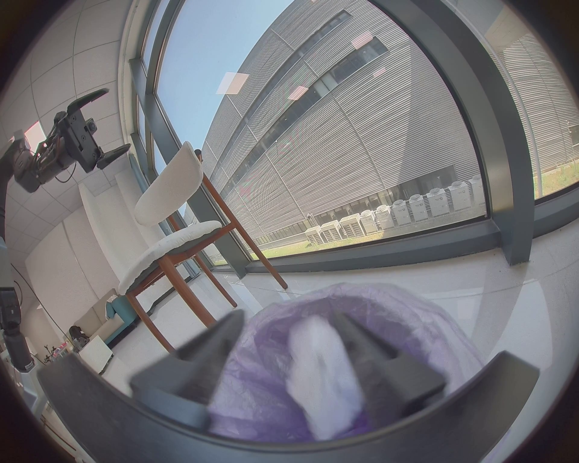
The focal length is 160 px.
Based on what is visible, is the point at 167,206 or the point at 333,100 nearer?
the point at 333,100

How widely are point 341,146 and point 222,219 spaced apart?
972 millimetres

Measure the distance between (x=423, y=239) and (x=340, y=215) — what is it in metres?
0.297

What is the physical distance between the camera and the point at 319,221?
65.2cm

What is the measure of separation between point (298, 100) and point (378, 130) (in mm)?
284

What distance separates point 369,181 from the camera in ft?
1.466

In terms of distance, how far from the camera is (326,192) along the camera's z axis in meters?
0.567

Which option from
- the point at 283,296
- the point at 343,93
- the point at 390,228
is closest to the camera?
the point at 343,93

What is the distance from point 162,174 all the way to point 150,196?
0.424 ft

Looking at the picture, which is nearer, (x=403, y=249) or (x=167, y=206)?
(x=403, y=249)

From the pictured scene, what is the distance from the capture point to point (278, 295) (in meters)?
0.686

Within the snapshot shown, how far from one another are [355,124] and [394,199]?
25.3cm

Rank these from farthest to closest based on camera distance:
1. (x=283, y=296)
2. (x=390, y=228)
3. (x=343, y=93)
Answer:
(x=283, y=296), (x=390, y=228), (x=343, y=93)

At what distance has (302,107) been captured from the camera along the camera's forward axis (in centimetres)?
44.5

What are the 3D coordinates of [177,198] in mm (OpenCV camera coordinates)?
(-472, -142, 574)

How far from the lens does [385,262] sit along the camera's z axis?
0.438 meters

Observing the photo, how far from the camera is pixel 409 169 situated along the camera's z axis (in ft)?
1.152

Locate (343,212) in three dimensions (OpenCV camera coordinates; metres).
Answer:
(0.206, -0.072, 0.560)

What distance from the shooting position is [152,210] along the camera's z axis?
1.882 feet

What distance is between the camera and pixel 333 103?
38.0 cm

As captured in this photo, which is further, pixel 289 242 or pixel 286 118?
pixel 289 242

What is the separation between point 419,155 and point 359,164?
0.178m

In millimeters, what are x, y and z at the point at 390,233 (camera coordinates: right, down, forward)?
(346, 3, 472)
